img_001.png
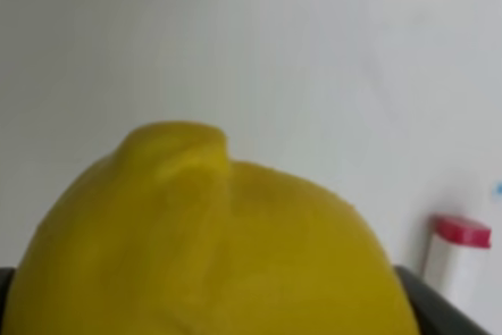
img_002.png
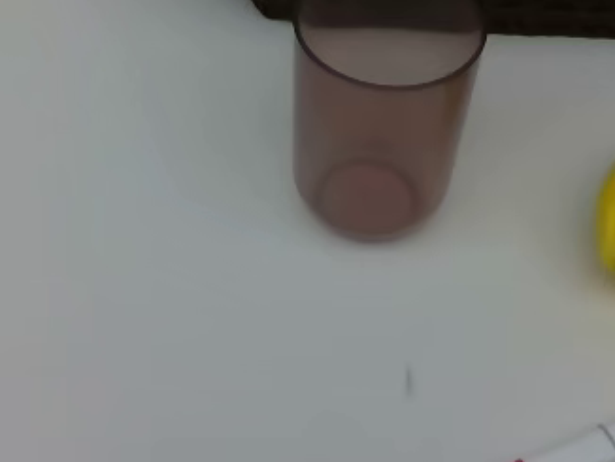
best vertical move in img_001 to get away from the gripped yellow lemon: down
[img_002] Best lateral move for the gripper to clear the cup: left.
